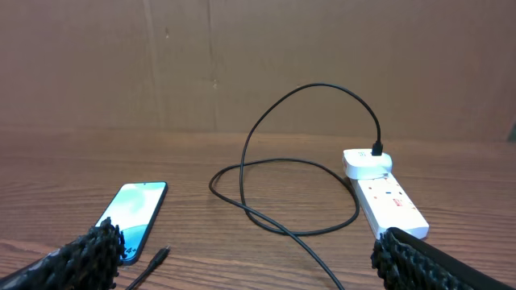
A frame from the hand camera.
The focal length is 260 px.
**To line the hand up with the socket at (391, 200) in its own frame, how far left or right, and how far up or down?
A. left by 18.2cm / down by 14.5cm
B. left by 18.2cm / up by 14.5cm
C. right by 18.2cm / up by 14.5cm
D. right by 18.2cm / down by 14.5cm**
D.

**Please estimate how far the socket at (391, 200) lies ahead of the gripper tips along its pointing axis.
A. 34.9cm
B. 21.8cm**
B.

